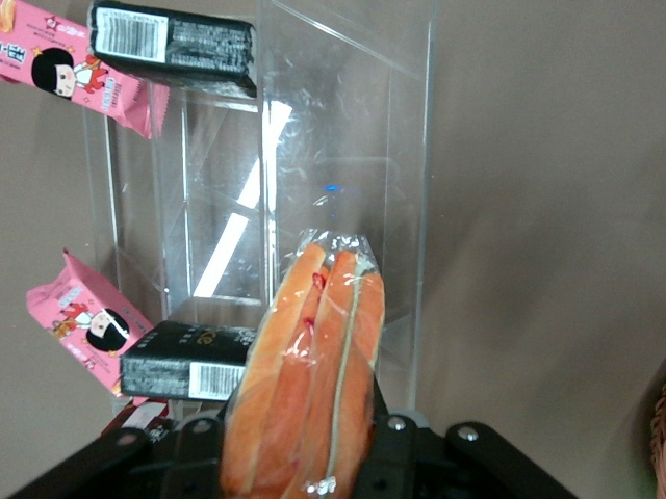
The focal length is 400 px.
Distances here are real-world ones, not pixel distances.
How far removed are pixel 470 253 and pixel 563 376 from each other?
5.66 inches

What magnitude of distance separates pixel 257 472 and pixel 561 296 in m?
0.32

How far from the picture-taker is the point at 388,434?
0.338ft

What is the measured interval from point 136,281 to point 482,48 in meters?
0.35

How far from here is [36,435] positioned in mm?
388

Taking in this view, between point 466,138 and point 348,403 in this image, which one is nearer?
point 348,403

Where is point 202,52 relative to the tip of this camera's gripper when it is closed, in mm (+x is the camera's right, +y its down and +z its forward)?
(-53, -145, 30)

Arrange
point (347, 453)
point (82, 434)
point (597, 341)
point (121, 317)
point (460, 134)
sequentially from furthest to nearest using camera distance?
point (82, 434)
point (597, 341)
point (460, 134)
point (121, 317)
point (347, 453)

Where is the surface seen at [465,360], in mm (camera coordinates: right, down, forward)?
(115, 99, 358)

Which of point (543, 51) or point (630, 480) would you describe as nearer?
point (543, 51)

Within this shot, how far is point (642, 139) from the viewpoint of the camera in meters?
0.32

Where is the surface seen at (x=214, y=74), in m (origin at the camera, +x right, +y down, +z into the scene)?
(-0.058, -0.083, 0.189)

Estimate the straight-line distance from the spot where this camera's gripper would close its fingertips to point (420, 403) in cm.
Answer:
24.5

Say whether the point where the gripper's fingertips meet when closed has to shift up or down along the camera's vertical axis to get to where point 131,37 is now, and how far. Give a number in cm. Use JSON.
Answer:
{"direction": "up", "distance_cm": 15.2}

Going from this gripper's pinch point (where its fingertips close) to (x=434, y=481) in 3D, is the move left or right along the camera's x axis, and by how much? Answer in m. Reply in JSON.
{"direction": "right", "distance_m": 0.033}

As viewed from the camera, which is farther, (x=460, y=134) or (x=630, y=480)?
(x=630, y=480)

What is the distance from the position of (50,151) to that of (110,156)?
0.174 ft

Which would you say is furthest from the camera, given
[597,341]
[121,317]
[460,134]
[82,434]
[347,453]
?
[82,434]

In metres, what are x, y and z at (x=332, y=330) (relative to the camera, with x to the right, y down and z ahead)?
(-0.002, 0.028, 0.141)

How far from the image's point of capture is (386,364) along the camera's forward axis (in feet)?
1.18

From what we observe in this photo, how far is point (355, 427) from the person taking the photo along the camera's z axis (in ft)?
0.37

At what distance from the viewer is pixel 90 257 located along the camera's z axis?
35.5 centimetres

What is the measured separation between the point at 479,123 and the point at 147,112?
0.826 ft

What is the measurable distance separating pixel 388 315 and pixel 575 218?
17.7 cm

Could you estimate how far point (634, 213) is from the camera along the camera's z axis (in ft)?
1.08

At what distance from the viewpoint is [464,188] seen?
1.089 ft

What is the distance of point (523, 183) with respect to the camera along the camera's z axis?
1.080 feet
